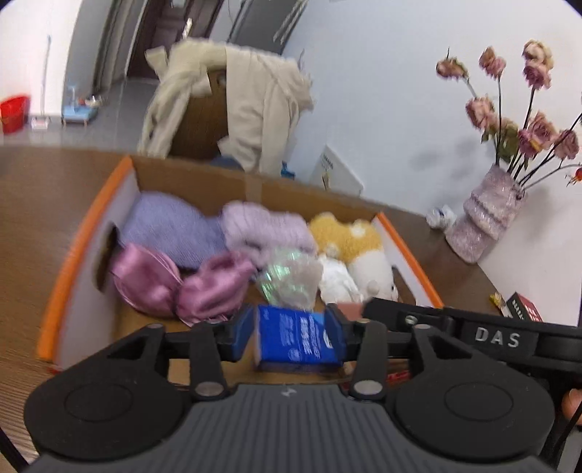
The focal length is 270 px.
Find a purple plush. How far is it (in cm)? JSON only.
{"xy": [253, 230], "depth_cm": 26.3}
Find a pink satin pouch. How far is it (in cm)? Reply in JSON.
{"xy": [148, 281], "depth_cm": 17.6}
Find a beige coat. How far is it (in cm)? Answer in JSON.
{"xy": [267, 91], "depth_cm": 80.9}
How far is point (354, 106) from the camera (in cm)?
120.2
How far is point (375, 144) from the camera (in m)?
1.055
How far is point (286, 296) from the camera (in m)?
0.232
